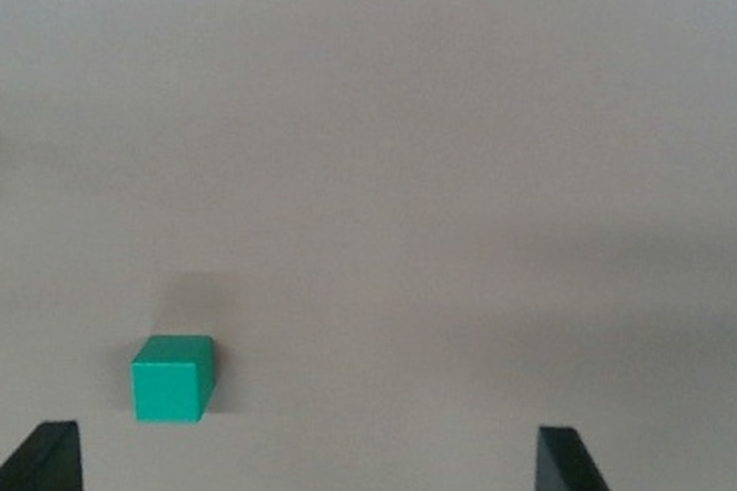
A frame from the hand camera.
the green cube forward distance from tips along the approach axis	15 in
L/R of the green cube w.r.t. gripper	left
